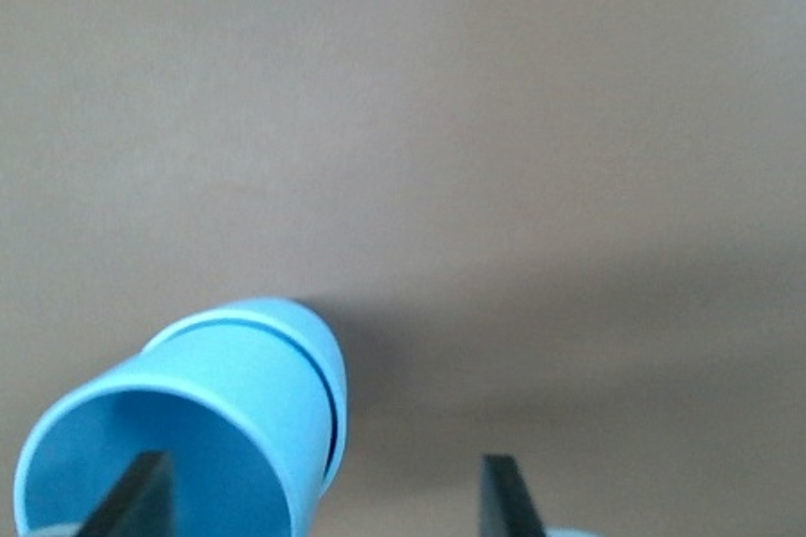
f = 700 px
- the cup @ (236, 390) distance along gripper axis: 26 mm
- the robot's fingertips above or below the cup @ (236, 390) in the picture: Below
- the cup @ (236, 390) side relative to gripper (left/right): Left
